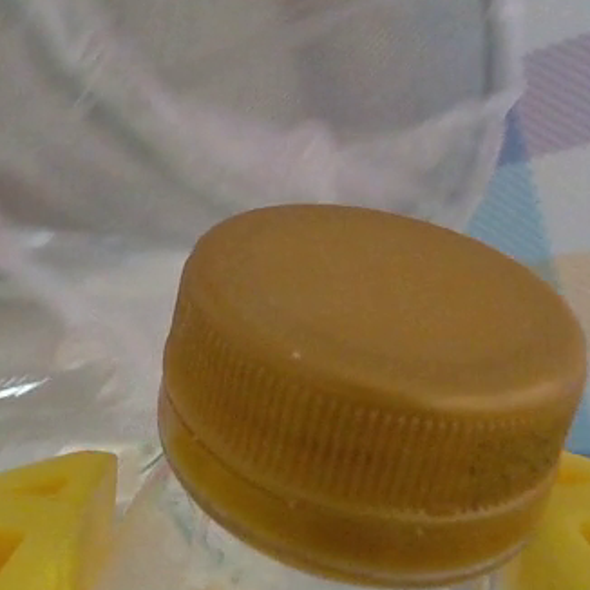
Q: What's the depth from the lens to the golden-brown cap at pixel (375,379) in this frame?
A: About 5.4 cm from the camera.
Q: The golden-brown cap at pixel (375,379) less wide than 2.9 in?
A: Yes.
